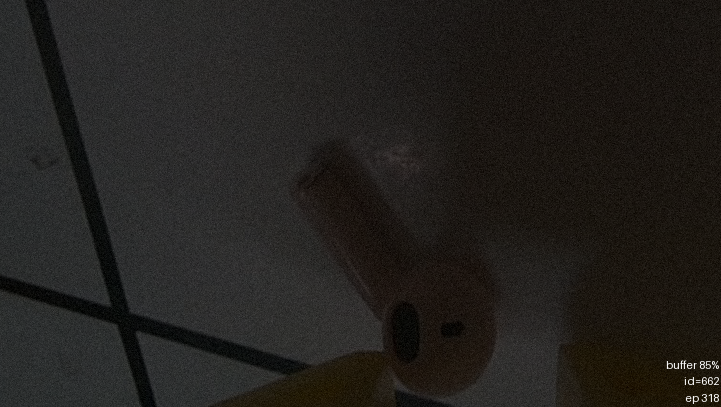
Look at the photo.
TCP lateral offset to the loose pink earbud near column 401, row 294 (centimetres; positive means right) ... -0.9
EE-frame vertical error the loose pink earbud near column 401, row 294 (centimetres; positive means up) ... 1.2
